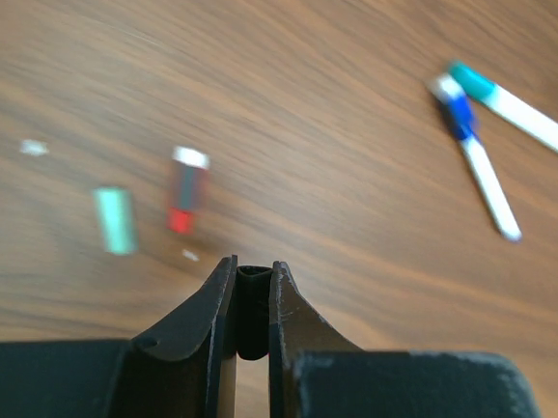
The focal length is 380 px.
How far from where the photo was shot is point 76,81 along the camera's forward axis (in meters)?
0.17

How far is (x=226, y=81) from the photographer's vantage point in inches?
7.39

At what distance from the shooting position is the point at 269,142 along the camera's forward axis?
0.20 meters

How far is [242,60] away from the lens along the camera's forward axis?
18.9 centimetres

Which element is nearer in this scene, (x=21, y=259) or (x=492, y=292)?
(x=21, y=259)

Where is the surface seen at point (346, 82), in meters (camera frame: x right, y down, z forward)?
(0.036, -0.069, 0.204)

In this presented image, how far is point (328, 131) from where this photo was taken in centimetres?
20.5

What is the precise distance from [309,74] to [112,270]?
142mm

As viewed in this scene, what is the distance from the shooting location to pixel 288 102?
19.7cm

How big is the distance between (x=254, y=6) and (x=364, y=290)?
166 millimetres

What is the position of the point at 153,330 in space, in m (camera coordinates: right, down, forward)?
(-0.027, 0.026, 0.081)

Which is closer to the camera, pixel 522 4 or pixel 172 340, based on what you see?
pixel 172 340

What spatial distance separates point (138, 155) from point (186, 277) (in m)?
0.07

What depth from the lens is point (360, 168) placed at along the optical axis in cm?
21.3

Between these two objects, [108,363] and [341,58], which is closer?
[108,363]

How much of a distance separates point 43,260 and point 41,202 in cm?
2.8

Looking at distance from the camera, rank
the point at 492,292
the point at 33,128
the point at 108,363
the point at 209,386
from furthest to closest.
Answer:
the point at 492,292 > the point at 33,128 > the point at 209,386 > the point at 108,363

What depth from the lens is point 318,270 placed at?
0.703 feet

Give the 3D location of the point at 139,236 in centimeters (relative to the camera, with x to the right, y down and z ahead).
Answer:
(-6.9, 1.4, 18.6)

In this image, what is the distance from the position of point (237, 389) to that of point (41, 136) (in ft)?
0.54

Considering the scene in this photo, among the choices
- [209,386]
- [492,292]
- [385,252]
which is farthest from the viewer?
[492,292]

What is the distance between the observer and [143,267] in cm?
18.9

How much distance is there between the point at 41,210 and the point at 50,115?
0.04 metres
